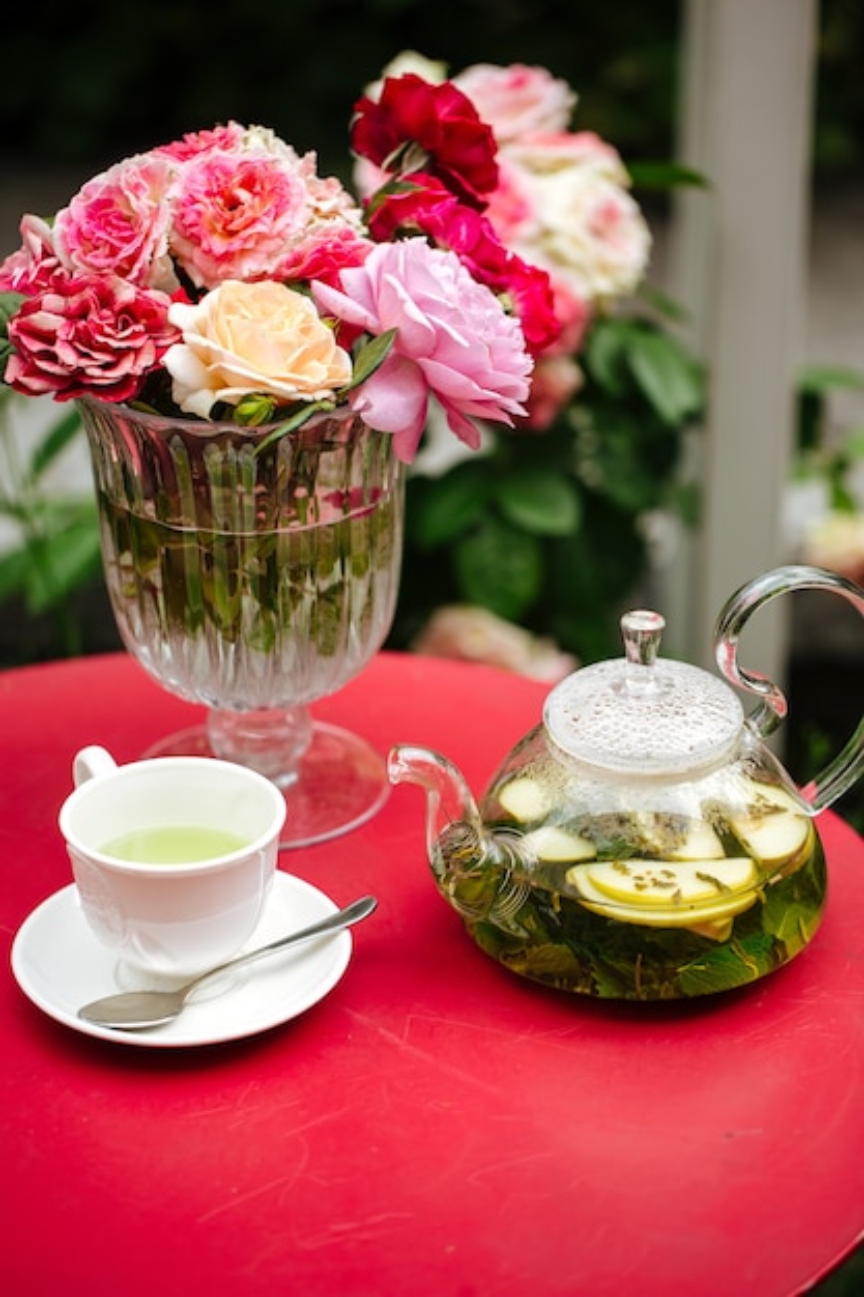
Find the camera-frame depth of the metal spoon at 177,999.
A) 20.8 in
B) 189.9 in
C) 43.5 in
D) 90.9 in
C)
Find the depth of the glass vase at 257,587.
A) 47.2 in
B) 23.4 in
A)
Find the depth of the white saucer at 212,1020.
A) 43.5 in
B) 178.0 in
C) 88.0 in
A)
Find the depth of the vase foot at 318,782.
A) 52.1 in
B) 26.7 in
A)
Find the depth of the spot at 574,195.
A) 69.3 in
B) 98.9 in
A)
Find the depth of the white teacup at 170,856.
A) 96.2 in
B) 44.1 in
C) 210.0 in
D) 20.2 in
B)
